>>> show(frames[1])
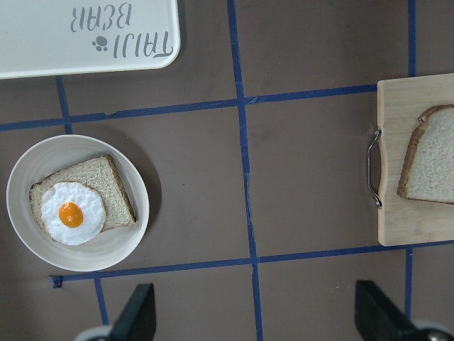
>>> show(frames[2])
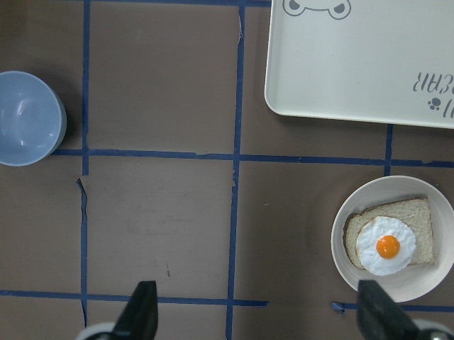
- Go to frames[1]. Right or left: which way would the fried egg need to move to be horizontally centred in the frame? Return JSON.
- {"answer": "right"}
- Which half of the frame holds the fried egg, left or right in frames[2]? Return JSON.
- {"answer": "right"}
